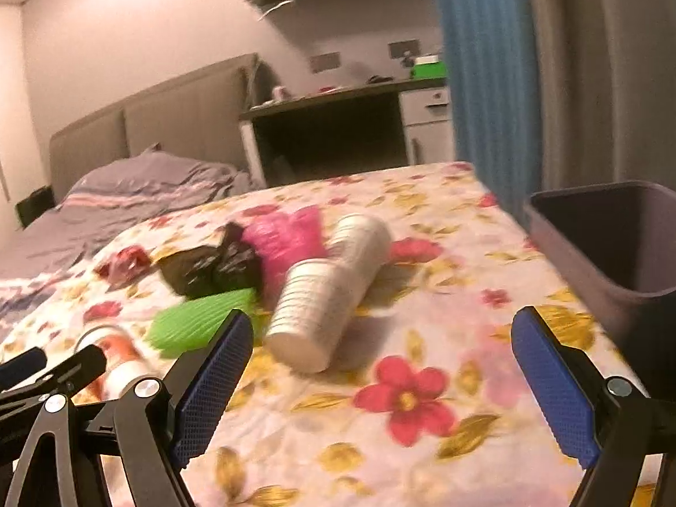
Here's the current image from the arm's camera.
The grey bin lies at roughly four hundred thirty millimetres from the camera.
Relative to the camera, the white cup sits at a depth of two hundred sixty-six millimetres.
